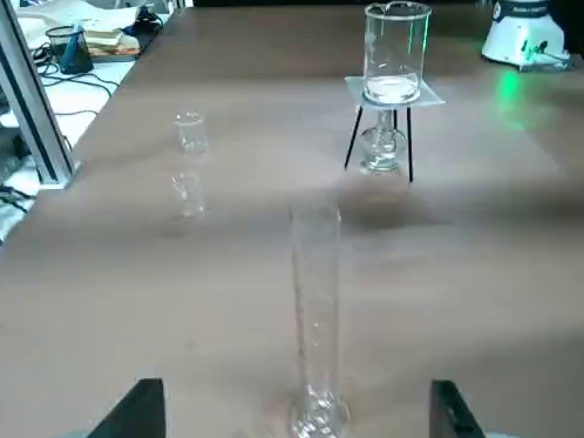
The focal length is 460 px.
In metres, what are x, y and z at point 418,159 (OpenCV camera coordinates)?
(0.221, -0.104, 0.787)

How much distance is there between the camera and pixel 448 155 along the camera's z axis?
31.25 inches

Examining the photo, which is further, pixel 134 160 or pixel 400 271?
pixel 134 160

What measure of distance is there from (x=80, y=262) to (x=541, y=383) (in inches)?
22.27

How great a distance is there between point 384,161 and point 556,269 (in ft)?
1.054

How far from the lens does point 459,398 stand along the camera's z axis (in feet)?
0.393

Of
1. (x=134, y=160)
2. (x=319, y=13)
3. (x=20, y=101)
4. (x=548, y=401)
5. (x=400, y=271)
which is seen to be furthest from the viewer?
(x=319, y=13)

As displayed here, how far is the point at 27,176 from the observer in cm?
79.8

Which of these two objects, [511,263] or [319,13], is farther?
[319,13]

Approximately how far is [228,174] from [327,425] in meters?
0.472

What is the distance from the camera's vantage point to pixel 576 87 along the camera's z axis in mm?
1022

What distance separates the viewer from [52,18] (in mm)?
1256

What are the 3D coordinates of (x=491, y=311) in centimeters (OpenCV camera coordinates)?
(23.1, 10.7, 50.6)

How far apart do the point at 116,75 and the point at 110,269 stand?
755mm

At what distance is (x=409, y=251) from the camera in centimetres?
59.6

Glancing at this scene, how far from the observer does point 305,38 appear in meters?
1.394

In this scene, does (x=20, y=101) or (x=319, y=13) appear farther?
(x=319, y=13)

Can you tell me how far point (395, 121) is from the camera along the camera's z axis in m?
0.747

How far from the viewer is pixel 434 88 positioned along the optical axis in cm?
103.8

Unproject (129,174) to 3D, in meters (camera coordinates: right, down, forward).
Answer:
(-0.271, -0.074, 0.788)

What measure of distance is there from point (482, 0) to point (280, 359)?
1.734 metres

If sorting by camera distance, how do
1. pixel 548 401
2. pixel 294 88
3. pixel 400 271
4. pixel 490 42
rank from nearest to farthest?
pixel 548 401 < pixel 400 271 < pixel 294 88 < pixel 490 42

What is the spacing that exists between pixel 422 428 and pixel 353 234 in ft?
0.946
